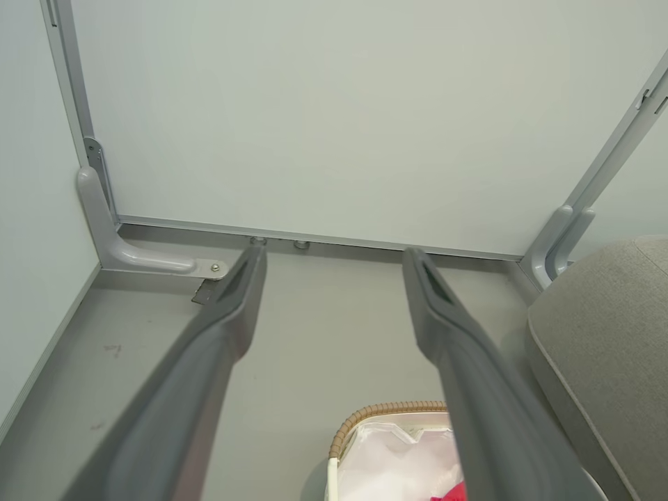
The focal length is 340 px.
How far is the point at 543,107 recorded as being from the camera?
0.602 meters

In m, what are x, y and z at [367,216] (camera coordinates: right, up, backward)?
(0.072, 0.073, -0.719)

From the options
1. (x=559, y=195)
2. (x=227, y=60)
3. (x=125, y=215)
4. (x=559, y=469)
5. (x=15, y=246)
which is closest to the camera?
(x=559, y=469)

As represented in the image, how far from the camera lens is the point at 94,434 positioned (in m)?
0.442

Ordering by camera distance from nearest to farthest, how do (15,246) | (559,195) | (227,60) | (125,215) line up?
1. (15,246)
2. (227,60)
3. (125,215)
4. (559,195)

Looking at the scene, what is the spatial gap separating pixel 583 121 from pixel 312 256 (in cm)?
61.0

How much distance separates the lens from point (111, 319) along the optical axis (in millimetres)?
571

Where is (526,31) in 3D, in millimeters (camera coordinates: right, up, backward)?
(305, 347, -515)

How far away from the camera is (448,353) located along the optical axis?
0.076 m

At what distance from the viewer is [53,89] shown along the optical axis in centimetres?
37.1

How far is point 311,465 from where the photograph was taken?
1.559ft

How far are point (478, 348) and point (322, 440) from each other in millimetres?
504

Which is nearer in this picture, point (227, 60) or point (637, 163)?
point (227, 60)

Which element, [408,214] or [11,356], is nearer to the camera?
[11,356]

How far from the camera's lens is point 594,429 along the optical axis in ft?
1.566

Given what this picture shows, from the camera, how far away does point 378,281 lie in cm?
78.5

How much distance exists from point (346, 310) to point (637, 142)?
2.255 feet

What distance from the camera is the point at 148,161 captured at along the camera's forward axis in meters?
0.582

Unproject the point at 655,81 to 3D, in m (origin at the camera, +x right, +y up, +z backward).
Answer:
(0.595, 0.312, -0.595)

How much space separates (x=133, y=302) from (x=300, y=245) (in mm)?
370

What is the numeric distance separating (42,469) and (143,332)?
0.726 feet

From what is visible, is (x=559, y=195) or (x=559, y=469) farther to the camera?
(x=559, y=195)

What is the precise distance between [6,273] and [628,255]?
0.788m
